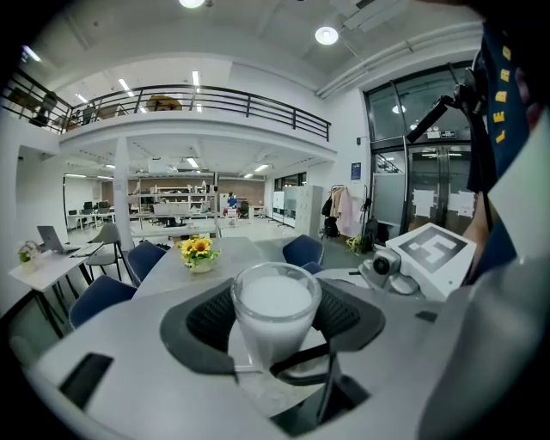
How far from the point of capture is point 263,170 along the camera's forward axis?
5.498 m

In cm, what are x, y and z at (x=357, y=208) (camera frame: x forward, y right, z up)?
(297.4, 208.2, 24.1)

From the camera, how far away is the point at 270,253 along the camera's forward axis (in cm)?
295.0

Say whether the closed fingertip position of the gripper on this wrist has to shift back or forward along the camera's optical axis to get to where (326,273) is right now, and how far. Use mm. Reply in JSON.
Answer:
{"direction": "forward", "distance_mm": 34}

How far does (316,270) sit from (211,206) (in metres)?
2.879

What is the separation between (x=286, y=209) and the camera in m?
5.845

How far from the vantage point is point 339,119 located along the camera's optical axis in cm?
324.3

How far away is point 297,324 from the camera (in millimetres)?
61

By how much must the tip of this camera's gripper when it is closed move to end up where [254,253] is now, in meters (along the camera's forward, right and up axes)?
(0.773, -0.150, -0.194)

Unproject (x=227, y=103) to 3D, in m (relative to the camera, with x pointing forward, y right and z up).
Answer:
(2.315, -1.103, 2.644)

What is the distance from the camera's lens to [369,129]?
272.7 cm

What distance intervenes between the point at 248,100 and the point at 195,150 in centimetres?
212.7

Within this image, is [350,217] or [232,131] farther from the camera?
[350,217]

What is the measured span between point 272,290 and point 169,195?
3090mm

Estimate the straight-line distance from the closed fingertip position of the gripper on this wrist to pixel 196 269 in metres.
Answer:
0.641

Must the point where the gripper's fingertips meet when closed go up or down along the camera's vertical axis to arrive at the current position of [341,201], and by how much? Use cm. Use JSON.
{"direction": "up", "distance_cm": 46.1}

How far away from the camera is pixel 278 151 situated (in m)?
3.851

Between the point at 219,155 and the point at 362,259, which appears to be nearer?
the point at 362,259

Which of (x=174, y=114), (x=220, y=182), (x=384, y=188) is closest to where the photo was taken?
(x=174, y=114)

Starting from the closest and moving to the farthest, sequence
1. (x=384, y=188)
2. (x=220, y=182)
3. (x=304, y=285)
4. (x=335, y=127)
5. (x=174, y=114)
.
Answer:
(x=304, y=285) < (x=174, y=114) < (x=384, y=188) < (x=335, y=127) < (x=220, y=182)

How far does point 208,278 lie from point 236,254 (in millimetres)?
296

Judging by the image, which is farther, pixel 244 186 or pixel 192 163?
pixel 244 186

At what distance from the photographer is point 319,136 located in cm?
355.6

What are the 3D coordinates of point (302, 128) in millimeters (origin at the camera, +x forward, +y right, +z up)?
(3244, 796, 2565)

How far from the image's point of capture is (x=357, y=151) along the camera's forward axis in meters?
2.936

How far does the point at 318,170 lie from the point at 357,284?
4.737 metres

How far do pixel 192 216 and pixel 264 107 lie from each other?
3.165 m
